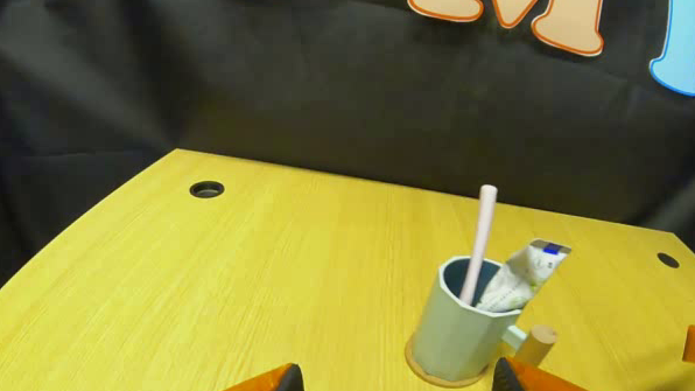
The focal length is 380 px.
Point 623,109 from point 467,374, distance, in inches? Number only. 23
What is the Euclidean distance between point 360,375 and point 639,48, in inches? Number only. 28
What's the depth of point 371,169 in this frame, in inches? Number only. 25
